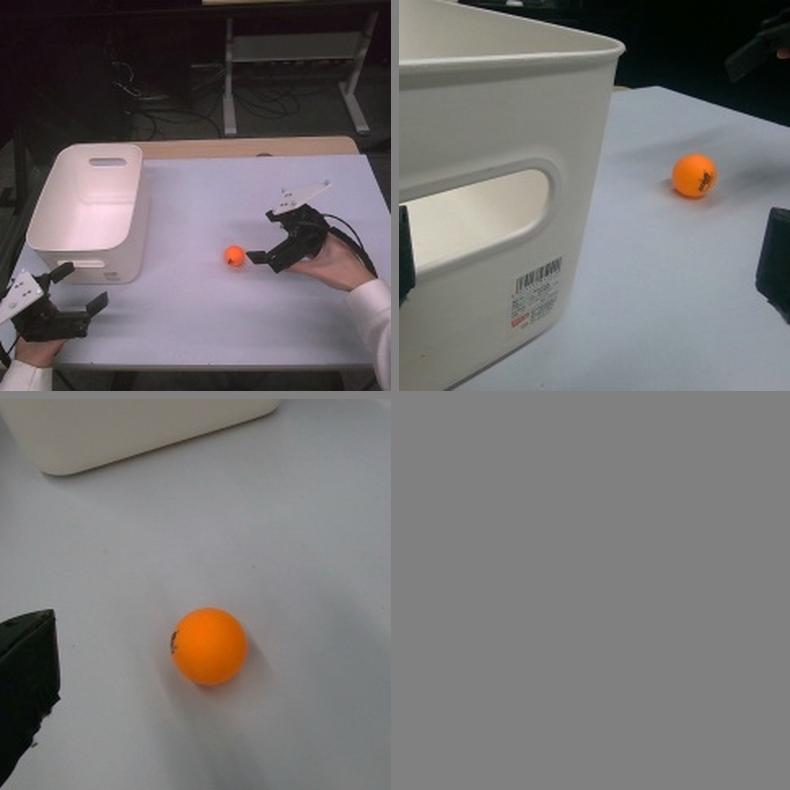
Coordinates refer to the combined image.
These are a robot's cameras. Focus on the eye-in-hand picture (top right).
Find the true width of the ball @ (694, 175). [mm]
Looks like 39 millimetres.
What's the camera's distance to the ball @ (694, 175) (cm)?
I'd say 32.2 centimetres.
